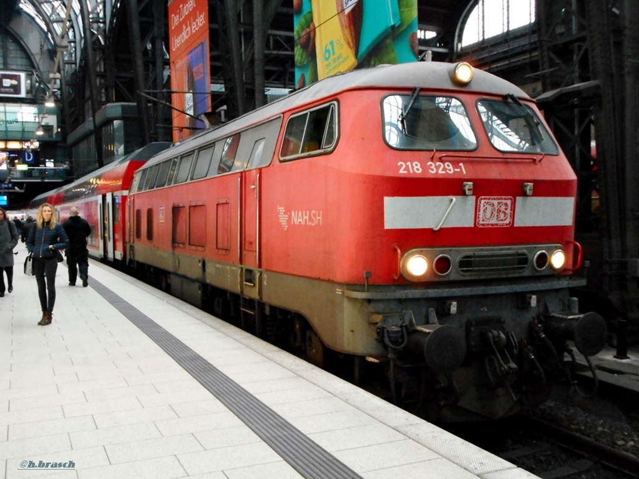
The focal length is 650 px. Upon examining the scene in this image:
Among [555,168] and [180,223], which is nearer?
[555,168]

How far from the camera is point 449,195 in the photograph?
19.4 feet

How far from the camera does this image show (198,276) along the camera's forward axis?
10.4 metres

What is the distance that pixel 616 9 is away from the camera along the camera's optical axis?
410 inches

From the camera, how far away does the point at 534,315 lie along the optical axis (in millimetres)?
6305

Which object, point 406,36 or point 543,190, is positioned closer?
point 543,190

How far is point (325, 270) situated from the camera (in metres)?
6.24

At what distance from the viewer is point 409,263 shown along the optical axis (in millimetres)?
5750

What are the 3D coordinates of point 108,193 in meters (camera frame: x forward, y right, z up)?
(20.53, -6.62, 1.44)

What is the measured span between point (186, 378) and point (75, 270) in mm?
9735

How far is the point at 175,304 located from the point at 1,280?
13.5 ft

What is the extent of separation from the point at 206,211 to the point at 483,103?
4835mm

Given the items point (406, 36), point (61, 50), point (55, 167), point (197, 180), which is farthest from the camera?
point (55, 167)

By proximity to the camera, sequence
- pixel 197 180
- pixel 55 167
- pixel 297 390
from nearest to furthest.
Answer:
1. pixel 297 390
2. pixel 197 180
3. pixel 55 167

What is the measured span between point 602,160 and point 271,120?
17.4 ft

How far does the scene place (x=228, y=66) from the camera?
24.2 m

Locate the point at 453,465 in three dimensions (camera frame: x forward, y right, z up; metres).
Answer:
(4.12, 0.85, -1.43)

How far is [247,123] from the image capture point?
856 centimetres

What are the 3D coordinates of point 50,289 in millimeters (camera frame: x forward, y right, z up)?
(9633, -3963, -741)

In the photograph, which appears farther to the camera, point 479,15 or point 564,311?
point 479,15

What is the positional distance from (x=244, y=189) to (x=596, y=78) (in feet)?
18.6

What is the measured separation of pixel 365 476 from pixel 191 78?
21.5m

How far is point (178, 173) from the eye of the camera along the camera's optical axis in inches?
471
